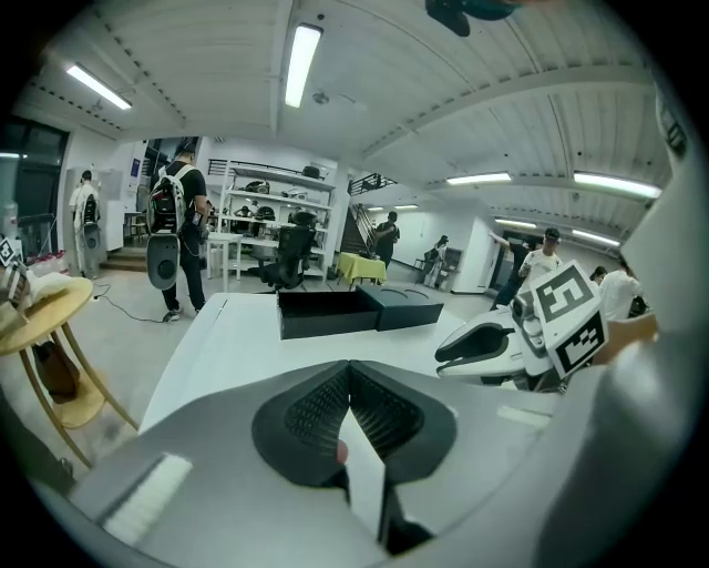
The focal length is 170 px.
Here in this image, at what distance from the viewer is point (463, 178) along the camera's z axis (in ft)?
7.690

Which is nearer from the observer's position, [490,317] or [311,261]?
[490,317]

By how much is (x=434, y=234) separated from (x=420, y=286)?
1.915m

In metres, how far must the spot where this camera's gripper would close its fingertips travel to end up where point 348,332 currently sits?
0.265

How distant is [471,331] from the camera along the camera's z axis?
0.618 ft

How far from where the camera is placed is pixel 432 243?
5.075 metres

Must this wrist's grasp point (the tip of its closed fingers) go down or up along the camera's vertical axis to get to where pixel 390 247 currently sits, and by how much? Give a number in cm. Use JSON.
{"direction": "up", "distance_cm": 77.8}

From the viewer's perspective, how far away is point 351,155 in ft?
10.219

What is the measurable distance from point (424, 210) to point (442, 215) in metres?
0.728

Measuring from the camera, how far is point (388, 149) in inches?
99.23

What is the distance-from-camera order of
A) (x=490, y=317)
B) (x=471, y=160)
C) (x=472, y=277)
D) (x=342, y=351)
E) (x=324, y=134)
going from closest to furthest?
(x=490, y=317), (x=342, y=351), (x=471, y=160), (x=324, y=134), (x=472, y=277)

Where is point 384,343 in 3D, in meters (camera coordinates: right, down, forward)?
(0.077, 0.137, 0.355)

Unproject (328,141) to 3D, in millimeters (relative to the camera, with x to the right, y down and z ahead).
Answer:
(-454, -2902, 2845)

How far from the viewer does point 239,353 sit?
236 millimetres

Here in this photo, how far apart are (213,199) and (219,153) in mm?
2056

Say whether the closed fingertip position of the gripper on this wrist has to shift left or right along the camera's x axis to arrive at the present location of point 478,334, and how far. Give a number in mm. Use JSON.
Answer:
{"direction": "right", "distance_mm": 161}

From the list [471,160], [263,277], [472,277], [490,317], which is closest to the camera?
[490,317]

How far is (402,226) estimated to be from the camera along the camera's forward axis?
6.033m

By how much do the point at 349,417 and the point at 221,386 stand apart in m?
0.176

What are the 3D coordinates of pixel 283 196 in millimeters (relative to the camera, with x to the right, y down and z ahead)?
(-1126, -1421, 2512)

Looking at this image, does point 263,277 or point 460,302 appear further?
point 460,302

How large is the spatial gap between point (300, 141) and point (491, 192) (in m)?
4.487

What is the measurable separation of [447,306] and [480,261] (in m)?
2.704

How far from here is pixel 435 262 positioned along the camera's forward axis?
4498mm

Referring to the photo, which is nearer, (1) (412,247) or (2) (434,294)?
(2) (434,294)

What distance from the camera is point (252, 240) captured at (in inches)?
103.07

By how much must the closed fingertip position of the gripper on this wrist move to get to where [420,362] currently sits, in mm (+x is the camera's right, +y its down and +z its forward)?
(135, 111, 199)
